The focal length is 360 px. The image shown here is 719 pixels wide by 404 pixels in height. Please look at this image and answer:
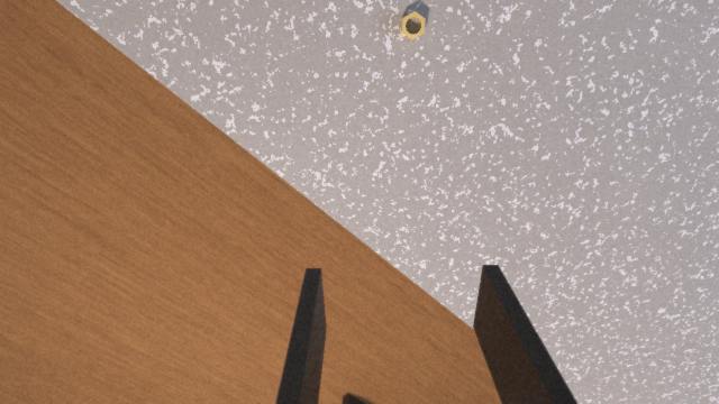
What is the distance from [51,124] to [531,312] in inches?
49.77

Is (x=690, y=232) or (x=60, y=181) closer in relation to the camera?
(x=690, y=232)

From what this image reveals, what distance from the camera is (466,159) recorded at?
0.25m

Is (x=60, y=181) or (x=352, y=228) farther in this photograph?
(x=60, y=181)

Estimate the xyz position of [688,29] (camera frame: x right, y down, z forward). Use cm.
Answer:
(19.5, -10.2, 21.2)

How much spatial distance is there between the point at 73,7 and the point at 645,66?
34.3 cm

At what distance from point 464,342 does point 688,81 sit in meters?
1.33

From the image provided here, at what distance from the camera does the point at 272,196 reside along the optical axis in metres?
1.10

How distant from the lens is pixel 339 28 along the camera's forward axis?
0.21 meters

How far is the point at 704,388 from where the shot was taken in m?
0.36

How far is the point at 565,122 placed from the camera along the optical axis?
23.7 cm

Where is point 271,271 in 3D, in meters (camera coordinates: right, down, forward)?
(-0.302, 0.237, 1.230)

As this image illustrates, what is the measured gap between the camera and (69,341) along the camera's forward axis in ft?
4.53

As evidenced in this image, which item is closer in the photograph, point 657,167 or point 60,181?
point 657,167

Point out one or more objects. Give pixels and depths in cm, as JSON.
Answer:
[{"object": "nut", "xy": [420, 27], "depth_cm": 20.7}]

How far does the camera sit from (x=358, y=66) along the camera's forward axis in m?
0.22

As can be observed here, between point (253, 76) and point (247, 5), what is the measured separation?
0.04 meters

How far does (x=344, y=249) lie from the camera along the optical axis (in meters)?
1.19
